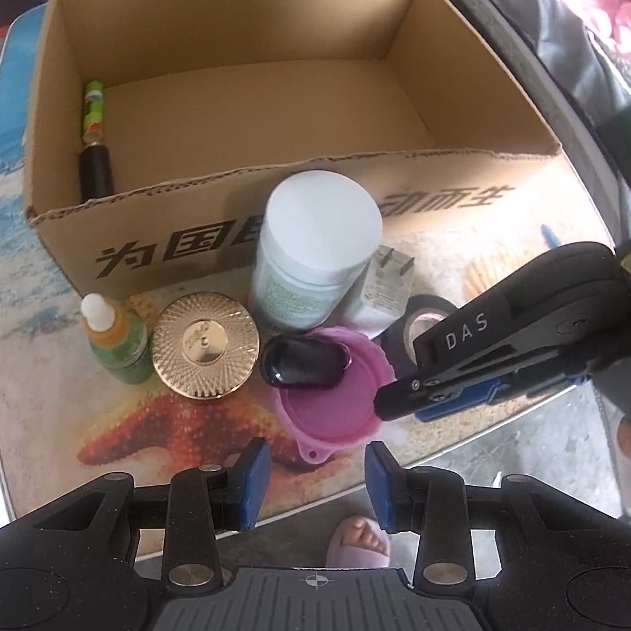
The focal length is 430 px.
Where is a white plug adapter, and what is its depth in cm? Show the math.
Pixel: (386, 284)
Edge pixels: (357, 329), (407, 255)
Size in pixels = sqrt((407 - 357)**2 + (329 - 255)**2) = 89 px
True size ~ 5.4 cm
Distance = focal length * true size / size in pixels = 430 * 5.4 / 89 = 26.1 cm
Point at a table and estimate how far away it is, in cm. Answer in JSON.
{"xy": [48, 396], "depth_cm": 22.5}
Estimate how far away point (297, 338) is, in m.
0.229
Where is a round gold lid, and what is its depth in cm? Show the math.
Pixel: (206, 345)
Edge pixels: (151, 345), (258, 345)
Size in pixels = 258 - 151 = 107 px
True size ~ 5.5 cm
Distance = focal length * true size / size in pixels = 430 * 5.5 / 107 = 22.1 cm
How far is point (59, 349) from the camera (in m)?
0.234
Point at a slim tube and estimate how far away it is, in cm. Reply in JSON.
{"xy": [93, 113], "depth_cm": 26.0}
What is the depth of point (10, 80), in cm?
26.9
